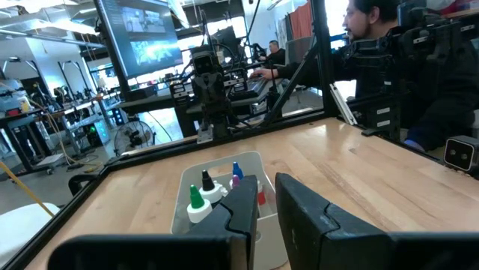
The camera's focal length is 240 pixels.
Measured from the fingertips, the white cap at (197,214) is eighteen centimetres away.
